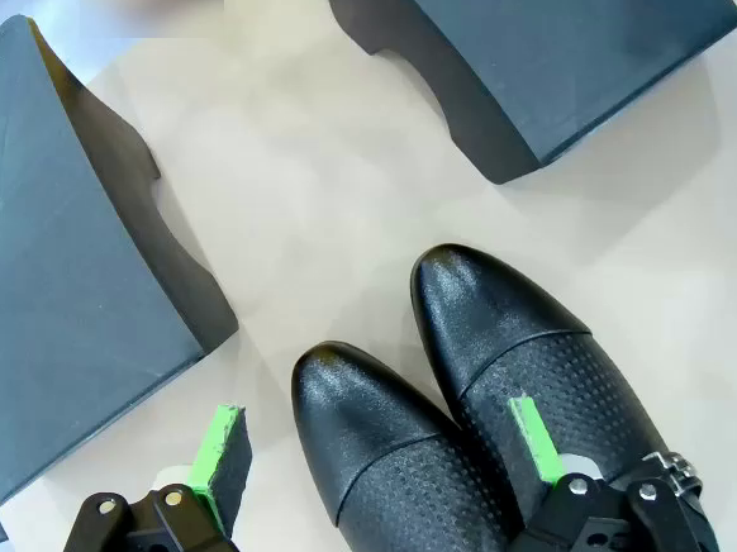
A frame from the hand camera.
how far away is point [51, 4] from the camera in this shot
35.7 cm.

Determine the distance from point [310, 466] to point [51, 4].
53.4 cm.

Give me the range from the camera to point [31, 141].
19.4 cm.

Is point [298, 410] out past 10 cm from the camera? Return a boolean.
True

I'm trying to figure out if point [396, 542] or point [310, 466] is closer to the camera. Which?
Point [396, 542].

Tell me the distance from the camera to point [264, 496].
24.7 cm.

